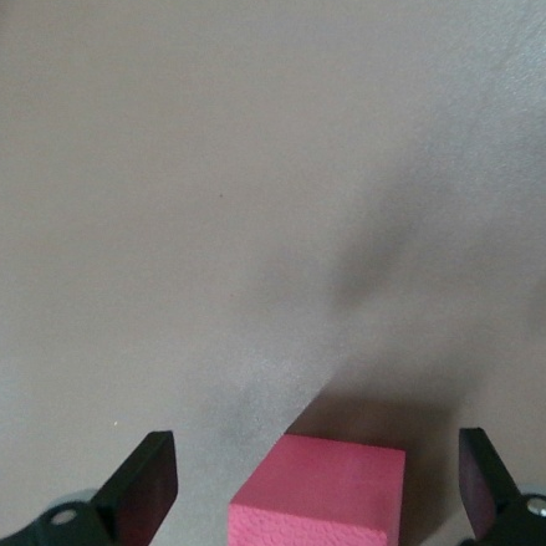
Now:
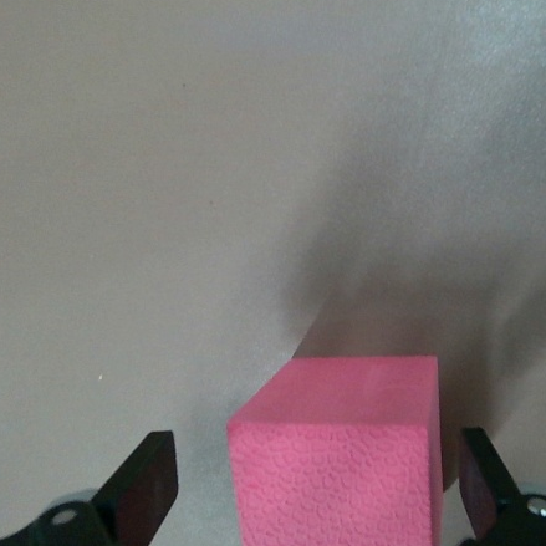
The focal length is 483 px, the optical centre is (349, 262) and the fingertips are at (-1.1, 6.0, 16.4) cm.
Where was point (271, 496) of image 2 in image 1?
out of view
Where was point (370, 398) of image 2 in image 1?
[345, 494]
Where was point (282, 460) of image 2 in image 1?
[270, 540]
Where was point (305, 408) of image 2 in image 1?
[292, 497]
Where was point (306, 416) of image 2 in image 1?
[292, 506]
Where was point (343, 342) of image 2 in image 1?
[332, 423]
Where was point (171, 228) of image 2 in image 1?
[194, 308]
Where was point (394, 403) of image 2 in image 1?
[364, 502]
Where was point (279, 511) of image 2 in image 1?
out of view
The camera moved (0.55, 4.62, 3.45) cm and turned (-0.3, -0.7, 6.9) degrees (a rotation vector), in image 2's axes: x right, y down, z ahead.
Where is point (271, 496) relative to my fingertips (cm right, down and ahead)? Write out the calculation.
Match in image 1: out of view, so can't triangulate
Depth ≈ 14.6 cm
Right of the camera = (x - centre x) · depth / focal length = (271 - 349) · 14.6 / 483 = -2.4 cm
Down from the camera = (y - centre y) · depth / focal length = (496 - 262) · 14.6 / 483 = 7.1 cm
Offset = (right, down, depth) - fingertips = (-2.4, 7.1, 14.6) - (-1.1, 6.0, 16.4) = (-1.3, 1.1, -1.8) cm
Between the fingers? yes
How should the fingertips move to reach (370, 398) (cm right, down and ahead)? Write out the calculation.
Match in image 1: (345, 494)
Lens distortion: small
Corrected for the turn = (345, 494) rotated by (0.3, 0.7, -6.9) degrees = (379, 489)
Shift in y = 489 - 398 = 91 px
Pixels from centre = 489 - 262 = 227 px
Depth = (focal length · move down - pixels from centre · move ahead) / shift = (483 · 4.62 - 227 · 3.45) / 91 = (2231.46 - 783.15) / 91 = 1448.31 / 91 = 15.9 cm
Right of the camera = (x - centre x) · depth / focal length = (370 - 349) · 15.9 / 483 = 0.7 cm
Down from the camera = (y - centre y) · depth / focal length = (398 - 262) · 15.9 / 483 = 4.5 cm
Offset = (right, down, depth) - fingertips = (0.7, 4.5, 15.9) - (-1.1, 6.0, 16.4) = (1.8, -1.5, -0.5) cm
Between the fingers? maybe
